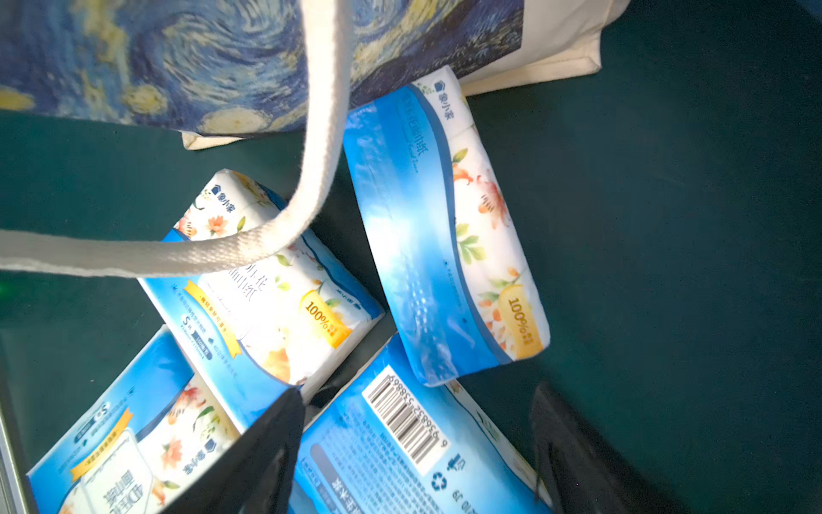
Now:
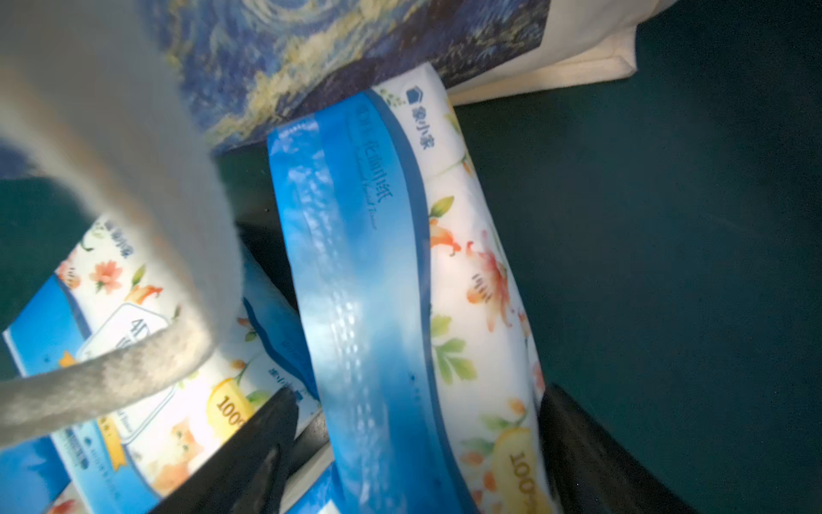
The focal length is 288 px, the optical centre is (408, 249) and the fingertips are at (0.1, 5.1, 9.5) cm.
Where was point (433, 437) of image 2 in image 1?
[461, 294]
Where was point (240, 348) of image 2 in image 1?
[316, 273]
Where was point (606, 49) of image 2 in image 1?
[578, 51]
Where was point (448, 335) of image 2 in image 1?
[467, 234]
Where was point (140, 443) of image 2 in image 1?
[250, 338]
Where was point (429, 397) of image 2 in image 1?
[457, 272]
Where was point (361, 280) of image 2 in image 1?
[409, 206]
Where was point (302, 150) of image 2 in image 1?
[366, 125]
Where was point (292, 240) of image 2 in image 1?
[361, 184]
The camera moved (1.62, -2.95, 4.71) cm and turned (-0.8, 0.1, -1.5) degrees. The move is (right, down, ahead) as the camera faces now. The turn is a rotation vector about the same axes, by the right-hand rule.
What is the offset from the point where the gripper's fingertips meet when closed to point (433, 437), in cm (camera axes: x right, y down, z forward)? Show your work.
Same point in image 1: (461, 294)
Lens distortion: small
Without the rotation = (461, 294) rotated by (0.8, -0.1, 1.5) degrees = (459, 291)
Disparity in y = 291 - 437 = -146 px
Pixels from centre = 291 - 249 = 42 px
Depth = (focal length · move down - pixels from centre · move ahead) / disparity = (288 · (-2.95) - 42 · 4.71) / (-146) = (-849.6 - 197.82) / (-146) = -1047.42 / (-146) = 7.2 cm
Right of the camera ≈ 0.6 cm
Down from the camera ≈ 4.4 cm
Offset = (right, down, depth) - fingertips = (0.6, 4.4, 7.2) - (0.1, 5.1, 9.5) = (0.5, -0.7, -2.3) cm
Would closing now pinch that exact spot? maybe
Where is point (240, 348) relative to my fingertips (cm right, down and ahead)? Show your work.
Same point in image 1: (316, 273)
Lens distortion: small
Without the rotation = (316, 273) rotated by (0.8, -0.1, 1.5) degrees = (315, 267)
Disparity in y = 267 - 348 = -81 px
Pixels from centre = 267 - 249 = 18 px
Depth = (focal length · move down - pixels from centre · move ahead) / disparity = (288 · (-2.95) - 18 · 4.71) / (-81) = (-849.6 - 84.78) / (-81) = -934.38 / (-81) = 11.5 cm
Right of the camera ≈ -6.7 cm
Down from the camera ≈ 3.7 cm
Offset = (right, down, depth) - fingertips = (-6.7, 3.7, 11.5) - (0.1, 5.1, 9.5) = (-6.8, -1.4, 2.0) cm
Would closing now pinch that exact spot? no
